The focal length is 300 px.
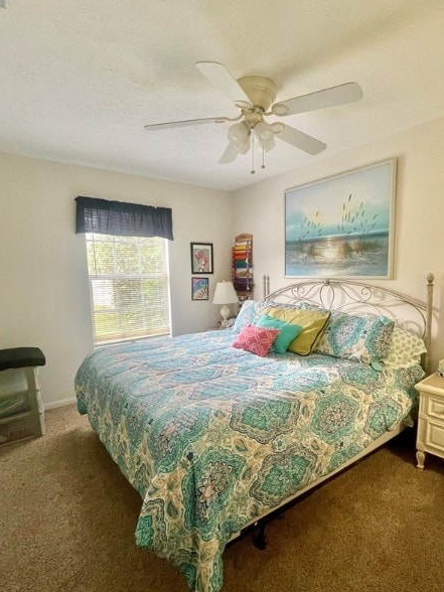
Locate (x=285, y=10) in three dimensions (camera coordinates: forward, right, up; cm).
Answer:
(137, 28, 123)

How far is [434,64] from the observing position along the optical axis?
5.48 feet

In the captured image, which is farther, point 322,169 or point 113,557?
point 322,169

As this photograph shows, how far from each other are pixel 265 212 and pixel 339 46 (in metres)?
2.33

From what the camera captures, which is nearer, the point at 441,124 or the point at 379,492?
the point at 379,492

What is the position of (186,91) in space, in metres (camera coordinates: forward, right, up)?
(1.99, -0.21, 1.27)

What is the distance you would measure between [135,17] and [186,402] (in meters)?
1.82

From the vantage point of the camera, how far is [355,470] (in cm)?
206

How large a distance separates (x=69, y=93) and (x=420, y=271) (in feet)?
9.27

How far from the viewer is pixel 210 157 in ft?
10.3

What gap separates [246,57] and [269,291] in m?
2.56

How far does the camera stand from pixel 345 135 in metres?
2.59

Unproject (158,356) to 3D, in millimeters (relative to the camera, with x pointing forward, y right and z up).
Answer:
(2463, -496, -500)

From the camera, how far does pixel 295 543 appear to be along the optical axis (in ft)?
4.95

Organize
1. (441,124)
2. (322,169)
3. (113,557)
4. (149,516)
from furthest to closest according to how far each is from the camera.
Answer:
(322,169) > (441,124) > (113,557) > (149,516)

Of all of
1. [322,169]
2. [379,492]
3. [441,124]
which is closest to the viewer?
[379,492]

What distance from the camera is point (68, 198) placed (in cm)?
339

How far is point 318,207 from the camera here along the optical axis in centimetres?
315

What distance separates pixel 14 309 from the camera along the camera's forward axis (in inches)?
124

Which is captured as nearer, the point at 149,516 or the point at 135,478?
the point at 149,516

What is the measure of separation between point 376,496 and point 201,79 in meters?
2.75

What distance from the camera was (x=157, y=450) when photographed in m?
1.39

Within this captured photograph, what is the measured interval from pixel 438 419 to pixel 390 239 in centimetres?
148
